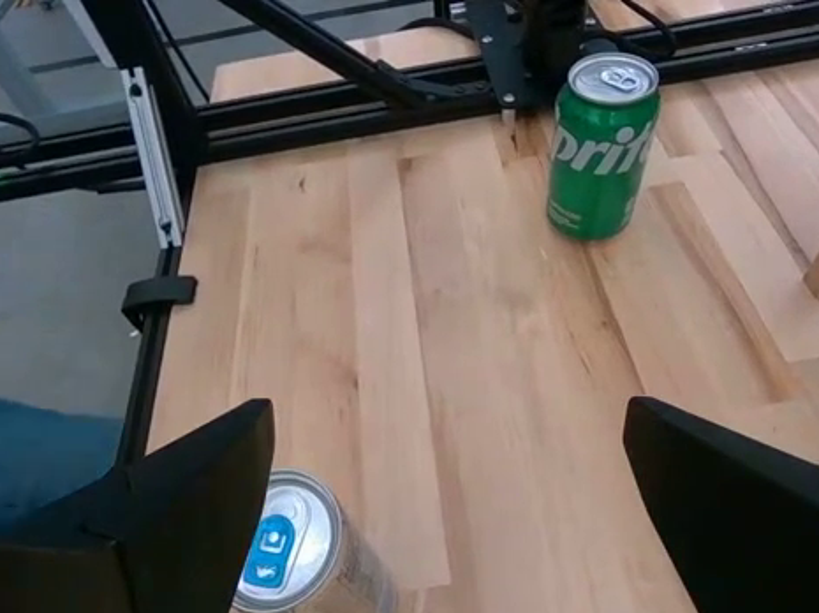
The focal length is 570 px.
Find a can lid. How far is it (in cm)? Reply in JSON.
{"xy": [612, 78], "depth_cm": 35.7}
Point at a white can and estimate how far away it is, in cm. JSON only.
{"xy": [314, 582], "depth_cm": 19.9}
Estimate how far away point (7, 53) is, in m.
2.16
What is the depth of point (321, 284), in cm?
45.5
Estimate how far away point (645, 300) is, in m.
0.41
